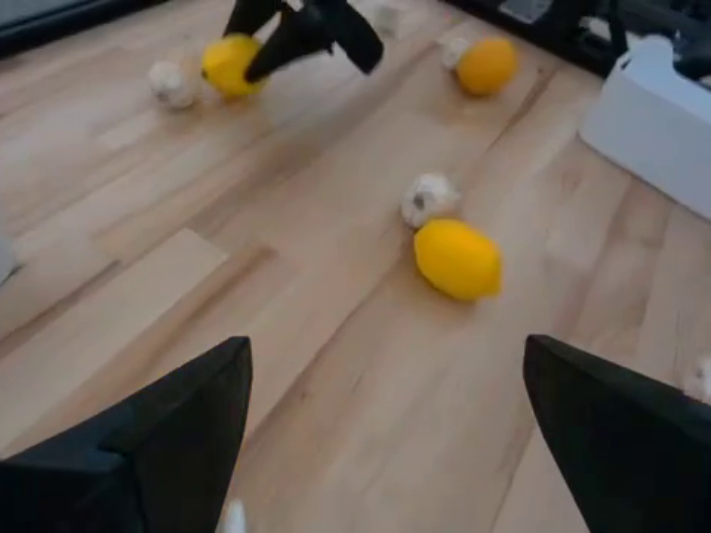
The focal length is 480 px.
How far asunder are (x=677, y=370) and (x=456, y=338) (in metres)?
0.179

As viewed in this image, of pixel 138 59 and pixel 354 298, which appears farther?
pixel 138 59

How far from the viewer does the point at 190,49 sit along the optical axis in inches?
17.38

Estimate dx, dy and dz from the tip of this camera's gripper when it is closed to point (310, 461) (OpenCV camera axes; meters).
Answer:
(-0.034, 0.088, 0.154)

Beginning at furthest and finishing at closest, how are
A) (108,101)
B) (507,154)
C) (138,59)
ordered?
(507,154) → (138,59) → (108,101)

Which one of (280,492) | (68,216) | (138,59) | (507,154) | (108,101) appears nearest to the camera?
(280,492)

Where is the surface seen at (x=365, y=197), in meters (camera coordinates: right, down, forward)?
(0.008, -0.055, 0.386)

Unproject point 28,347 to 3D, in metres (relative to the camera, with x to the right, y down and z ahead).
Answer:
(-0.182, 0.045, 0.262)

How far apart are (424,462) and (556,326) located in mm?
152

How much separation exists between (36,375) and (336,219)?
0.707ft

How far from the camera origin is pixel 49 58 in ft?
1.292

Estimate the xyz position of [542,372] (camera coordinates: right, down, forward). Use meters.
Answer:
(0.038, 0.021, 0.096)

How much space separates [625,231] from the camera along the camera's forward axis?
0.438 m

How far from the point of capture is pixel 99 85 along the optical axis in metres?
0.390

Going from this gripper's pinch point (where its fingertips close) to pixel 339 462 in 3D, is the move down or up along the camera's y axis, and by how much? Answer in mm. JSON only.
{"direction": "down", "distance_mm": 90}

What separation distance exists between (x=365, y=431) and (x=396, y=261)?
0.129 meters

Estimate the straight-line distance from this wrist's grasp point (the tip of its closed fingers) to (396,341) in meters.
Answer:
0.212

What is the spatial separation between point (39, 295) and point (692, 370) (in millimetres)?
456

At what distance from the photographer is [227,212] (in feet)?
1.135

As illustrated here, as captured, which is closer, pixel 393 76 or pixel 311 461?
pixel 311 461

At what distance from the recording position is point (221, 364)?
0.086 metres

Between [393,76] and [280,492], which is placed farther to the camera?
[393,76]

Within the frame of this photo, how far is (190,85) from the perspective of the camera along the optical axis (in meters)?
0.405

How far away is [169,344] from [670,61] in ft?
1.820

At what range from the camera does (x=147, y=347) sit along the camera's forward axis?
27.8 cm

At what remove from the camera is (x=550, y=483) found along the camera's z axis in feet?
0.944

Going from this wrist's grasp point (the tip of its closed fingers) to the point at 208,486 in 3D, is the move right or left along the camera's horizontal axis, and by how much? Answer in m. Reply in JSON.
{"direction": "left", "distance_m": 0.034}
